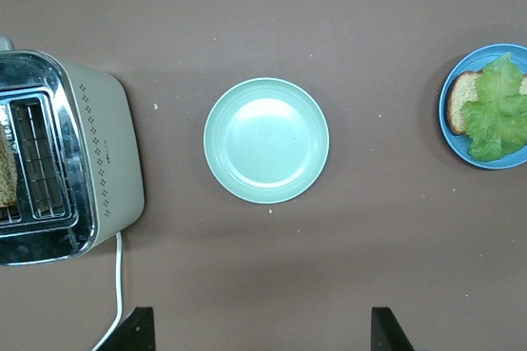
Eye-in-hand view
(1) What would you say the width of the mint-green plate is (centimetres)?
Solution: For the mint-green plate, the width is 19.9 cm.
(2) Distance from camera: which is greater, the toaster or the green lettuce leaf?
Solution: Between the toaster and the green lettuce leaf, the more distant from the lens is the green lettuce leaf.
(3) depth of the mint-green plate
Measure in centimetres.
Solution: The camera is separated from the mint-green plate by 60.1 cm.
